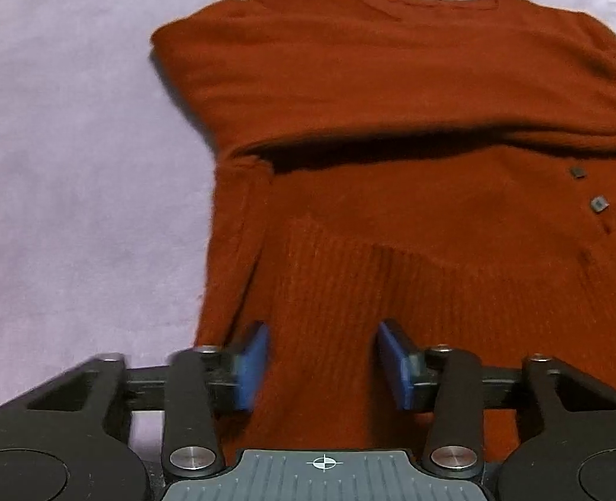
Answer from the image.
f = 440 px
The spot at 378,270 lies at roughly 16.2 cm from the camera.
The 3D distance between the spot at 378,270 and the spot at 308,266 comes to 2.6 cm.
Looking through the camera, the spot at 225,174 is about 19.2 cm away.
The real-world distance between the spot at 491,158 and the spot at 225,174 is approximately 14.0 cm.
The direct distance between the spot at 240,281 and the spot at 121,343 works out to 5.6 cm.
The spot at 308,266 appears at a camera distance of 16.2 cm.
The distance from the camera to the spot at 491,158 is 22.3 cm.
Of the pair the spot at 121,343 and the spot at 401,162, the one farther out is the spot at 401,162.
